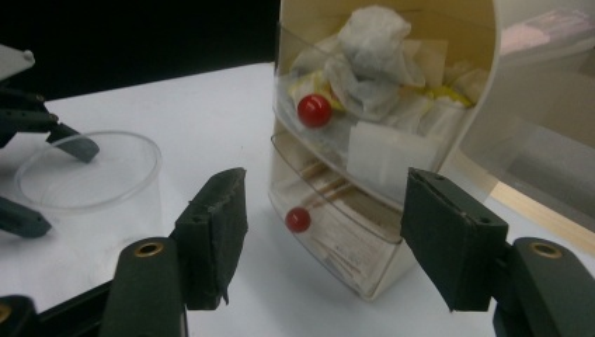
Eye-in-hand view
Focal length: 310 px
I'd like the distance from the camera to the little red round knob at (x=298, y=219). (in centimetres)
about 20 centimetres
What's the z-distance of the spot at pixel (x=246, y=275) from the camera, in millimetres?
about 229 millimetres
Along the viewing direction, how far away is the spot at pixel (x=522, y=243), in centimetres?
about 7 centimetres
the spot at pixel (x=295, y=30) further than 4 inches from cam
yes
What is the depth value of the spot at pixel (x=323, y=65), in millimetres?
about 164 millimetres
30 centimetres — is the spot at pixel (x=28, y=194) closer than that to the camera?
yes
